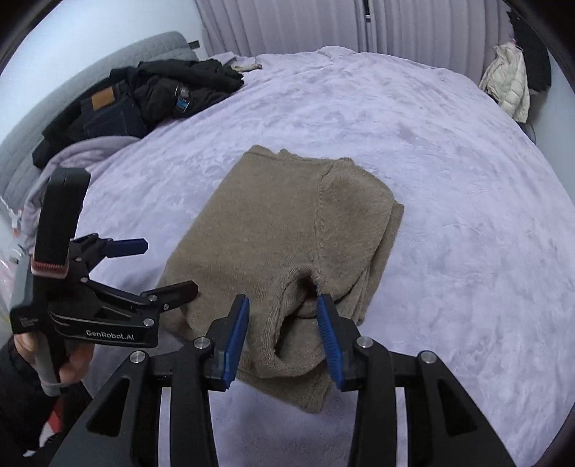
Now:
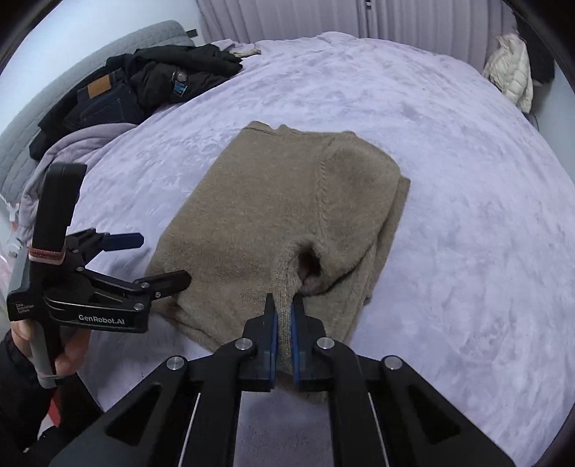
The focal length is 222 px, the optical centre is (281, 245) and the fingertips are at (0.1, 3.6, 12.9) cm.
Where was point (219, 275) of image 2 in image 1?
[225, 297]
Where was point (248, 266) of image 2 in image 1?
[252, 290]
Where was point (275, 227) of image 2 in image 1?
[276, 255]
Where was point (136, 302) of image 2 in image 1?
[146, 318]
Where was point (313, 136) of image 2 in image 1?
[312, 163]
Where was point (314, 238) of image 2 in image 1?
[312, 266]
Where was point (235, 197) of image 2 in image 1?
[239, 224]
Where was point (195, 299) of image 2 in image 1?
[203, 320]
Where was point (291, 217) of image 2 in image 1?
[291, 245]
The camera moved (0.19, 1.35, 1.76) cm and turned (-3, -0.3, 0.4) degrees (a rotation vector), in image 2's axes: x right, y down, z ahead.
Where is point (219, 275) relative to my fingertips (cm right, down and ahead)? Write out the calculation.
In image 1: (225, 297)
Lens distortion: too large to triangulate
Estimated depth: about 17.6 cm
Right of the camera: about -5.1 cm
Down from the camera: about 2.5 cm
Offset = (right, down, depth) - fingertips = (-5.1, 2.5, 17.6) - (0.1, 3.6, 12.9) = (-5.2, -1.1, 4.7) cm
Between the fingers? no
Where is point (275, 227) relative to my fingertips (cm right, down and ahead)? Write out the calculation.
In image 1: (276, 255)
Lens distortion: small
Corrected for the turn = (276, 255) rotated by (3, 0.3, -0.4) degrees = (277, 243)
Parallax in y = 243 - 227 = 16 px
Pixels from centre = 243 - 245 = -2 px
Depth = (focal length * move down - pixels from centre * move ahead) / parallax = (222 * 1.35 - (-2) * 1.76) / 16 = (299.7 - (-3.52)) / 16 = 303.22 / 16 = 19.0 cm
Right of the camera = (x - centre x) * depth / focal length = (275 - 281) * 19.0 / 222 = -0.5 cm
Down from the camera = (y - centre y) * depth / focal length = (227 - 245) * 19.0 / 222 = -1.5 cm
Offset = (right, down, depth) - fingertips = (-0.5, -1.5, 19.0) - (0.1, 3.6, 12.9) = (-0.6, -5.1, 6.1) cm
Between the fingers? no
